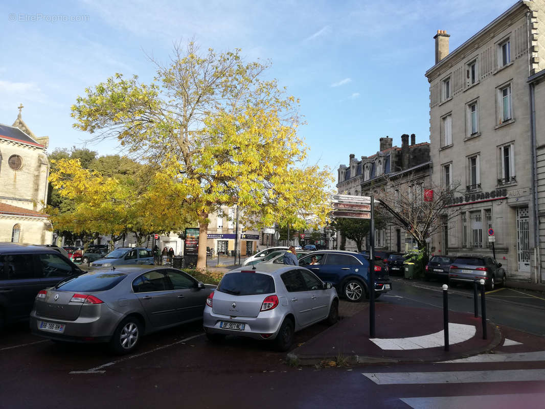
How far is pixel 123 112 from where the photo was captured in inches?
609

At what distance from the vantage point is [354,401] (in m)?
4.80

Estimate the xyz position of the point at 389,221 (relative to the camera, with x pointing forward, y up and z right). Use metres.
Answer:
(29.62, -1.24, 8.74)

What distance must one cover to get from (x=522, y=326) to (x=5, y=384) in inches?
424

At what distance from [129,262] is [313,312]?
14.8 m

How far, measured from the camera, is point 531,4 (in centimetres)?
2203

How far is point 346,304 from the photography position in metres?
12.2

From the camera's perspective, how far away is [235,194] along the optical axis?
630 inches

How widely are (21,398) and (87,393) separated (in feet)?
2.38

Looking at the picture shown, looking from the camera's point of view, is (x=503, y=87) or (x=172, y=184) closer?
(x=172, y=184)

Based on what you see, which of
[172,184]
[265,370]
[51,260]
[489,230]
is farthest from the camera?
[489,230]

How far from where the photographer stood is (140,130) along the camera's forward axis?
16047 mm

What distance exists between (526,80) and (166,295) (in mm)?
23731

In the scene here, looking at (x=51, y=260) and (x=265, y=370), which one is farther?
(x=51, y=260)

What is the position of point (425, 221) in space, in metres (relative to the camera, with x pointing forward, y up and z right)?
(25.59, -1.07, 9.87)

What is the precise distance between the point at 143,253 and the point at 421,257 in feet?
54.6

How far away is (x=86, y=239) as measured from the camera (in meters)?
47.7

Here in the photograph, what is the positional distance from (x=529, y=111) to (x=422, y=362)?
20958 mm

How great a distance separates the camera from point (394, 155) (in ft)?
137

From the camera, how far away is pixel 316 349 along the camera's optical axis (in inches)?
266

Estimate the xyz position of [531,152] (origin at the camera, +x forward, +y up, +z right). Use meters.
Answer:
(21.67, 2.87, 14.21)

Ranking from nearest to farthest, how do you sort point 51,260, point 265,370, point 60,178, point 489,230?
point 265,370 < point 51,260 < point 60,178 < point 489,230

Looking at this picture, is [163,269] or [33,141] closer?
[163,269]
